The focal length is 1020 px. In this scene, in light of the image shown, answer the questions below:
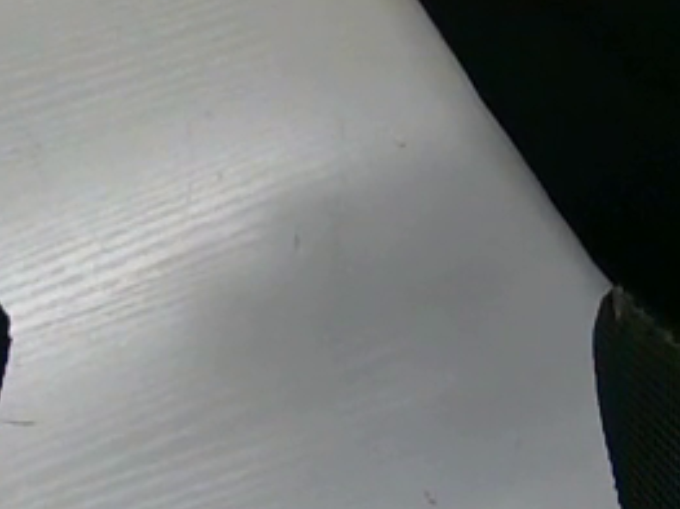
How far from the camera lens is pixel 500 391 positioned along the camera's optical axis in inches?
14.32

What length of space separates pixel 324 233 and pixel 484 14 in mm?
97

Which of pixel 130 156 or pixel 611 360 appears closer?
pixel 611 360

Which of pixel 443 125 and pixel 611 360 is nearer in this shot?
pixel 611 360

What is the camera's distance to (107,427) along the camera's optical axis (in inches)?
14.06

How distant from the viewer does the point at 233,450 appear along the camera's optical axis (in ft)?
1.179

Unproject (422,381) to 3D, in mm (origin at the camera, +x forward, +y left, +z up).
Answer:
(362, -29, -44)

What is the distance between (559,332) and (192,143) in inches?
5.75

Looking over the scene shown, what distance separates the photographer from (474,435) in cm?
36.4

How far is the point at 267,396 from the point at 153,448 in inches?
1.71

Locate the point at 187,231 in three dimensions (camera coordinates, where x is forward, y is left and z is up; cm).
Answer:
(35.7, 5.3, 0.8)

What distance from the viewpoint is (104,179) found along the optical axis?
1.163ft

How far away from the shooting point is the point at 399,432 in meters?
0.362

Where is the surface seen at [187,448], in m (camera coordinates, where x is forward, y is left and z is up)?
(0.359, 0.053, -0.067)

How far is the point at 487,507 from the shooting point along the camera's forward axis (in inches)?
14.35

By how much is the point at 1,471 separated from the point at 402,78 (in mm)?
196

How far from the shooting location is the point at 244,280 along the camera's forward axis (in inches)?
14.10

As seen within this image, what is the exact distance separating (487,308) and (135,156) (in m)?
0.135

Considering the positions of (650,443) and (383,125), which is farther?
(383,125)

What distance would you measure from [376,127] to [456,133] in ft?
0.094

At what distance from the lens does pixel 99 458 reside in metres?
0.357
